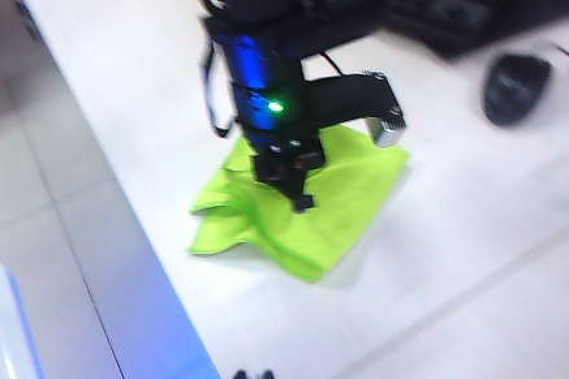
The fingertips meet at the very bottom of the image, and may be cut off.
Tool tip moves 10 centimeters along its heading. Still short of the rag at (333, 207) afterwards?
yes
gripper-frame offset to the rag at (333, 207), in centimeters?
2.4 right; 24.0 down; 36.0 forward
